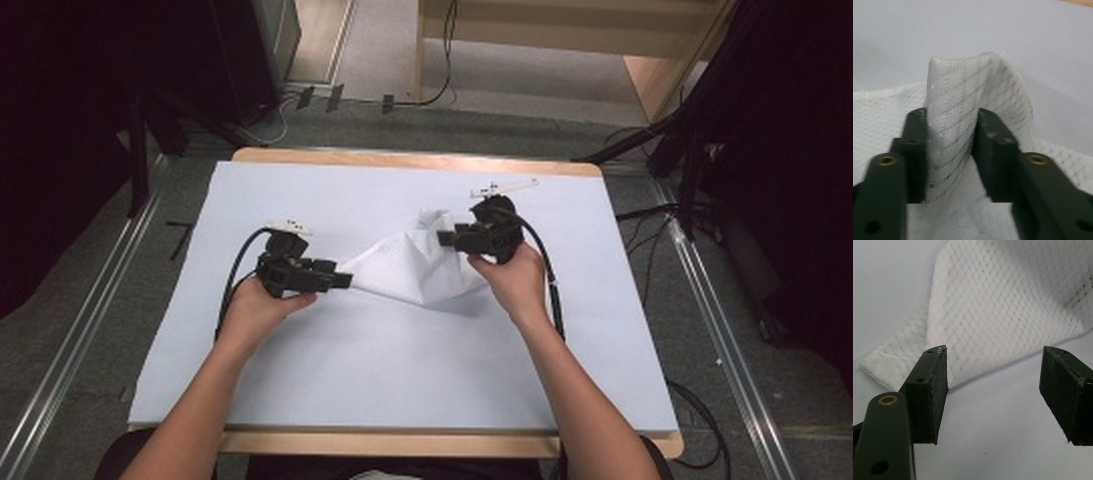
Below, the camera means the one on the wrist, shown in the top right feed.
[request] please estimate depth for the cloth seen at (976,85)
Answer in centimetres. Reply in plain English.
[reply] I'd say 10 centimetres.
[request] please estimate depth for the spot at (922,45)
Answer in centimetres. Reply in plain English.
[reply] I'd say 28 centimetres.
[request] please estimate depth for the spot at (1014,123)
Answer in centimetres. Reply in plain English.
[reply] I'd say 15 centimetres.
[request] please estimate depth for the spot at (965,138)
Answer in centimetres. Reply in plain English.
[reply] I'd say 9 centimetres.
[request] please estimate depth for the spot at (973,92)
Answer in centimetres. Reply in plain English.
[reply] I'd say 10 centimetres.
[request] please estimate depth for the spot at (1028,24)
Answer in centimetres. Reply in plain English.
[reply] I'd say 27 centimetres.
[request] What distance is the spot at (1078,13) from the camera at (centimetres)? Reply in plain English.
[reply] Approximately 27 centimetres.
